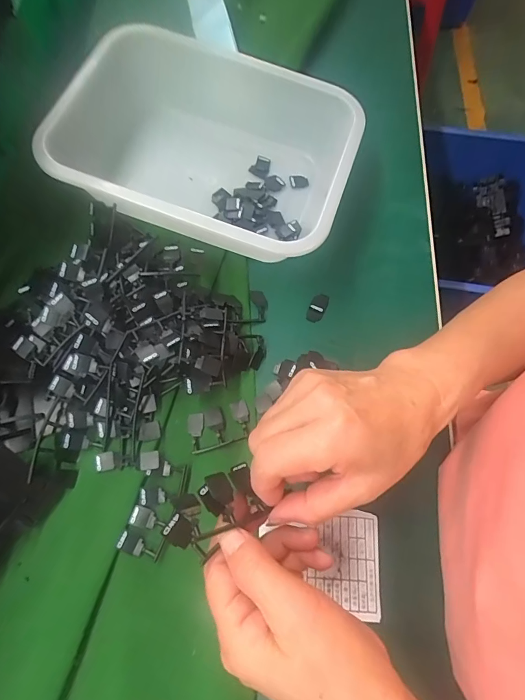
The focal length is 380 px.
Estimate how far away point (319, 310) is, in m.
0.339
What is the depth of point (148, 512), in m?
0.282
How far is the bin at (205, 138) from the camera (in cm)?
34.7
